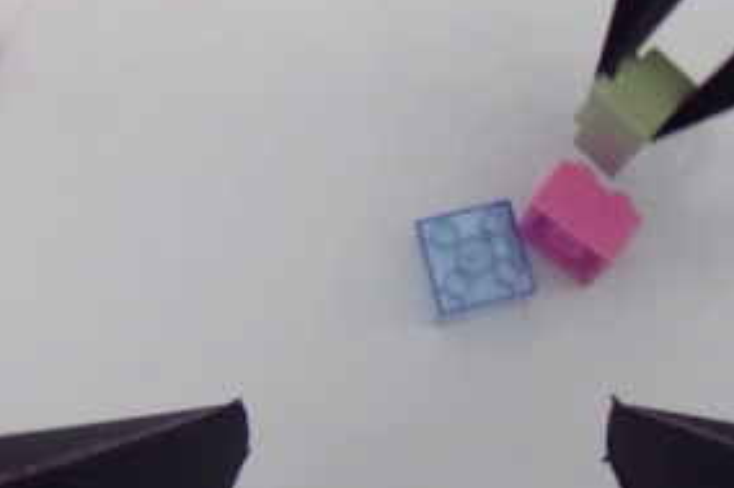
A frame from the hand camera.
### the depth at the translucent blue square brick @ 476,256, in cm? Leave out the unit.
18.1

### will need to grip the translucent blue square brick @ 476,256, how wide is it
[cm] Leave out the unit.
3.1

